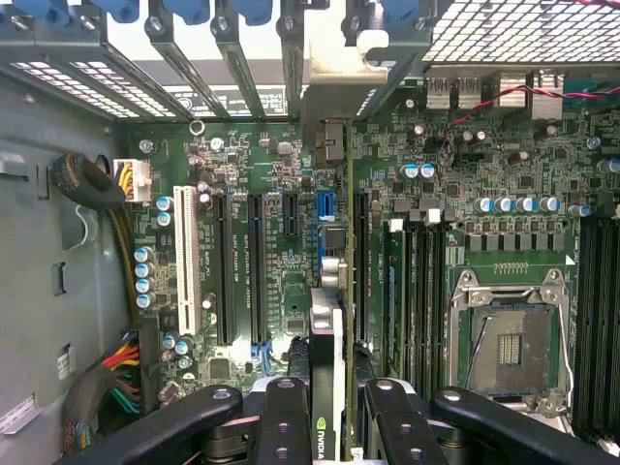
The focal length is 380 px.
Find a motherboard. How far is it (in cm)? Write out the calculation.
Location: (468, 210)
Opposite edges: (137, 249), (578, 260)
Size in the image = √((578 − 137)² + (260 − 249)²) = 441 px
True size ≈ 27.0 cm
Depth = focal length × true size / size in the image = 380 × 27.0 / 441 = 23.3 cm
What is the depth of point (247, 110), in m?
0.207
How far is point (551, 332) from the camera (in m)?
0.239
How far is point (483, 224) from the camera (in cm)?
23.3
